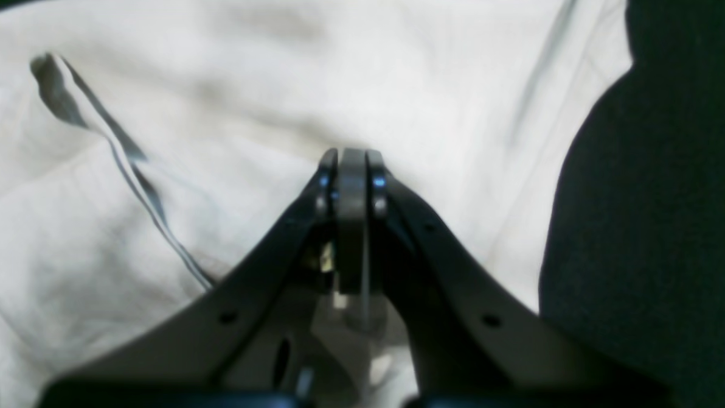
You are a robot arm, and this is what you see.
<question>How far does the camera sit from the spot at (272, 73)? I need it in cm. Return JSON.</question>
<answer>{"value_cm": 12.3}</answer>
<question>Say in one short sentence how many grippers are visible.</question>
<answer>There is one gripper visible.</answer>
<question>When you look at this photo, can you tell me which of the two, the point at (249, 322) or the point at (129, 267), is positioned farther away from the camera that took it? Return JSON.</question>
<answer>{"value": "point at (129, 267)"}</answer>
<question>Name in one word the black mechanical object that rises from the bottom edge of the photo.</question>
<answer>gripper</answer>
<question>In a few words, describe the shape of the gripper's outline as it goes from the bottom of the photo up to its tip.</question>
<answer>tapering, like a triangle</answer>
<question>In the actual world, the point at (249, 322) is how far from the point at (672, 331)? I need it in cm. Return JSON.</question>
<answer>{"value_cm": 15.5}</answer>
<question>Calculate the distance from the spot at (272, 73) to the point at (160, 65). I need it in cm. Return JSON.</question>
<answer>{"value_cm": 4.2}</answer>
